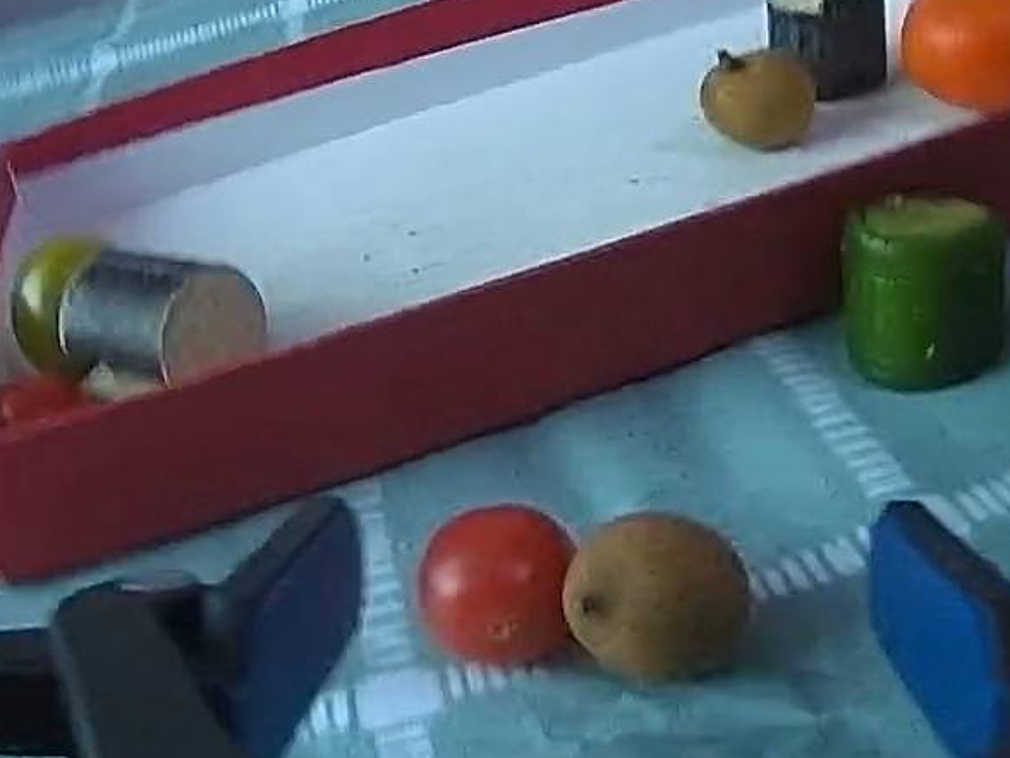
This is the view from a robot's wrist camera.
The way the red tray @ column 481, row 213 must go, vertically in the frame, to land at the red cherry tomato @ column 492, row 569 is down.
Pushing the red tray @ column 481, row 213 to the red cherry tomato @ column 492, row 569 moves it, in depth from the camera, closer
